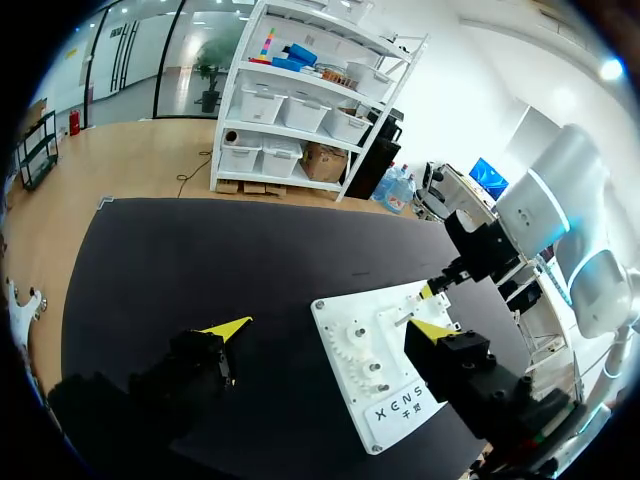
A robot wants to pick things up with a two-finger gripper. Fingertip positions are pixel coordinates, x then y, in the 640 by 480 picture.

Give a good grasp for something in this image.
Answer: [[346, 313], [371, 352]]

